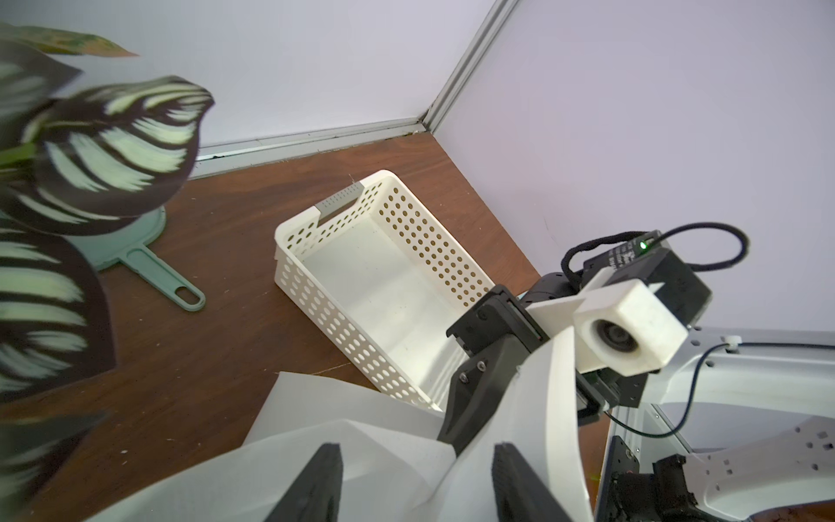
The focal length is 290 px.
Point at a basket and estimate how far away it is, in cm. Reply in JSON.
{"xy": [311, 298], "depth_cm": 31.8}
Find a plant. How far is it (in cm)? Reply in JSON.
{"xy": [104, 148], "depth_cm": 10.3}
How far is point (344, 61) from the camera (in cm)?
42.5
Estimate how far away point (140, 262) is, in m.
0.288
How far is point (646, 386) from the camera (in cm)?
25.2
